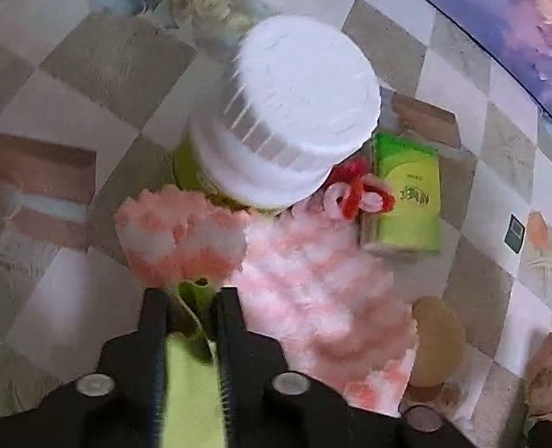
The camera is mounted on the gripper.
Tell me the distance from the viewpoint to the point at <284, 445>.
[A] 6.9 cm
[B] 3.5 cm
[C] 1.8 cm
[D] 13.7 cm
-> [A] 6.9 cm
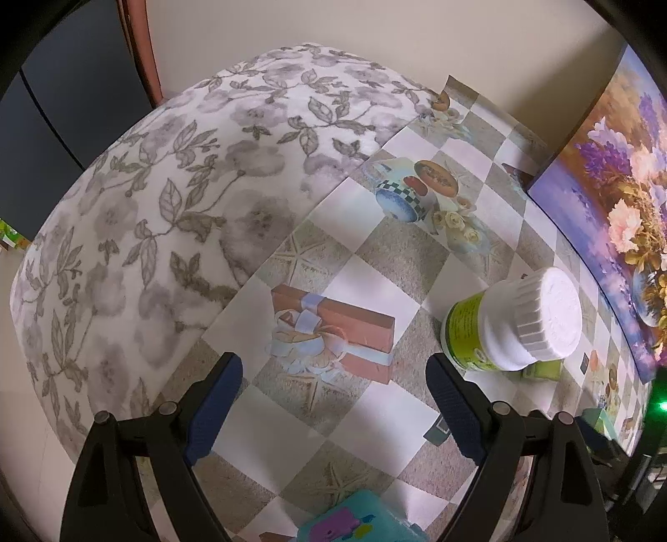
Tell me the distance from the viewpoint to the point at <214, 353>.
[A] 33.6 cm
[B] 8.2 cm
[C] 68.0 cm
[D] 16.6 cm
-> [D] 16.6 cm
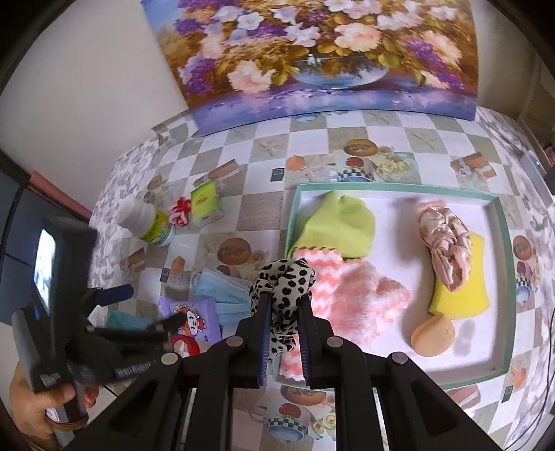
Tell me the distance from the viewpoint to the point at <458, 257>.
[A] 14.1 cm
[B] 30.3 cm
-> [A] 14.1 cm
